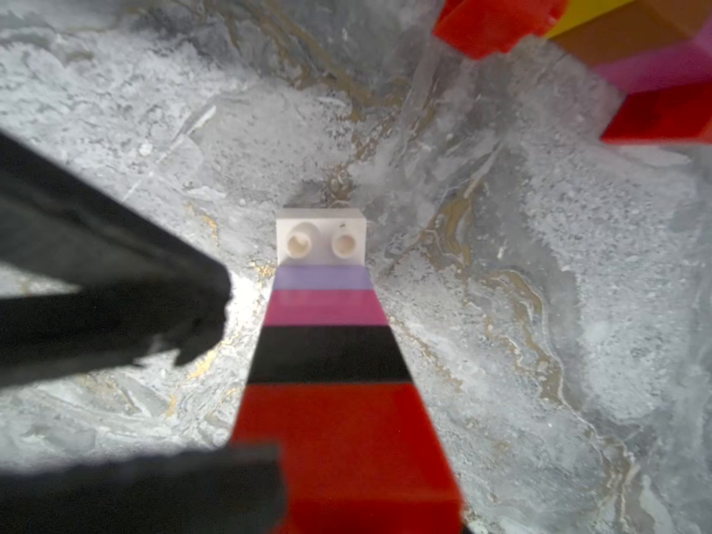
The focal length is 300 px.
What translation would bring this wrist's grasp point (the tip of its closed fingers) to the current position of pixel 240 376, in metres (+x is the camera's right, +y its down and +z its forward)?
(-0.045, 0.001, 0.044)

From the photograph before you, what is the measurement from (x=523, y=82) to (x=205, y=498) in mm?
145

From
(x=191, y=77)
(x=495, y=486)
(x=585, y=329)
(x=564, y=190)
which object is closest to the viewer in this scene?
(x=191, y=77)

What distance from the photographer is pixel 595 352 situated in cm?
16.5

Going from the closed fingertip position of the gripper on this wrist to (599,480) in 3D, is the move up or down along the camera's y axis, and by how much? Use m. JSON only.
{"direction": "down", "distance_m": 0.069}

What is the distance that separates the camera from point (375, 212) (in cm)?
12.4

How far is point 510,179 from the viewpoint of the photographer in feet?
0.42

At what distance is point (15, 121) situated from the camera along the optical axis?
0.09 metres

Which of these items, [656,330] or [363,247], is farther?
[656,330]

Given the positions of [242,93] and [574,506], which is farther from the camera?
[574,506]

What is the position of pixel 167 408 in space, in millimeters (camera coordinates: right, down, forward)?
(-95, 66, 140)

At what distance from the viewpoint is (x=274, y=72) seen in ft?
0.33

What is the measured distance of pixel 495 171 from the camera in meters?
0.13

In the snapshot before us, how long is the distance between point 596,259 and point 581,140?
5.0 cm

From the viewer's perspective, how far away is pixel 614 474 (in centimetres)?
19.8

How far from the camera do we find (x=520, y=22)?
8.5cm

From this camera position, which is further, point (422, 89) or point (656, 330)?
point (656, 330)

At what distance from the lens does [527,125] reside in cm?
12.3

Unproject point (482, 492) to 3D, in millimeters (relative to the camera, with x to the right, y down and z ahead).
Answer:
(72, 124, 189)

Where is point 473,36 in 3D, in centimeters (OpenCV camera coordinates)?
(3.6, -6.8, 9.9)

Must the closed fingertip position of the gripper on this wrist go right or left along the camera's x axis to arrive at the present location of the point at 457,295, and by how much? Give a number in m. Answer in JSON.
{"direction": "right", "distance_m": 0.056}

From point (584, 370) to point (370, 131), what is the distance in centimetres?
15.5

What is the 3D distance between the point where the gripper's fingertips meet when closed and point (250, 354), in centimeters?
5.8

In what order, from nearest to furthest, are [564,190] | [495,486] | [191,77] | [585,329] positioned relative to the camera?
[191,77] → [564,190] → [585,329] → [495,486]

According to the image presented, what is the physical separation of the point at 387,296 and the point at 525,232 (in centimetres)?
6.4

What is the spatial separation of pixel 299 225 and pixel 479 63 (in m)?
0.09

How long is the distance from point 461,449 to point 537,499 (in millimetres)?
67
